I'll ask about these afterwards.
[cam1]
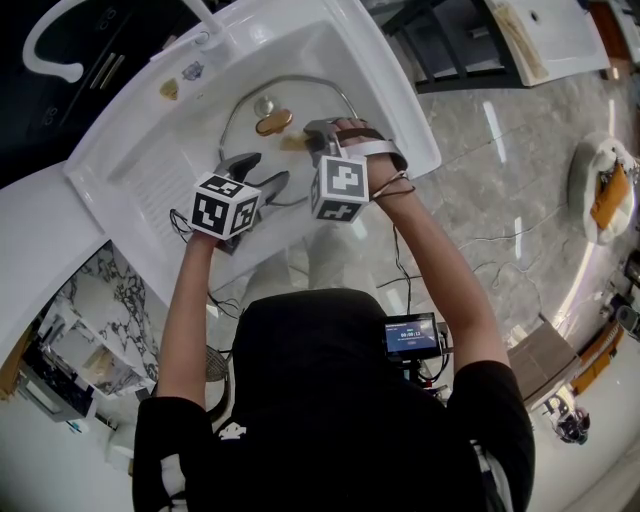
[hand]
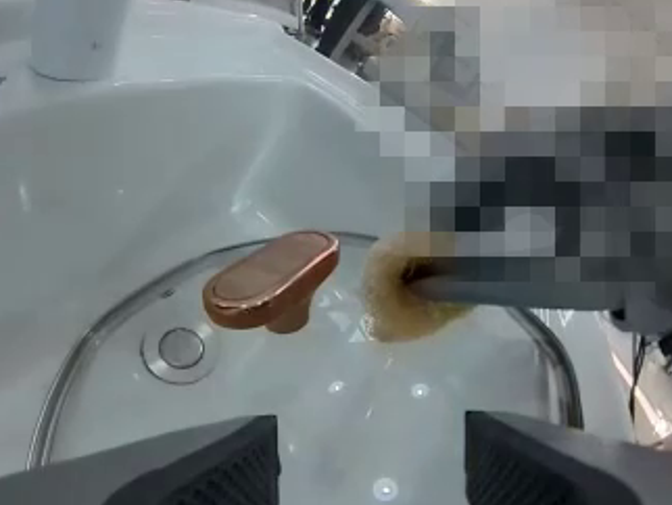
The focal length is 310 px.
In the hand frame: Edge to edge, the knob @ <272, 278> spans five centimetres.
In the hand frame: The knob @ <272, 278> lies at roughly thirteen centimetres from the camera.
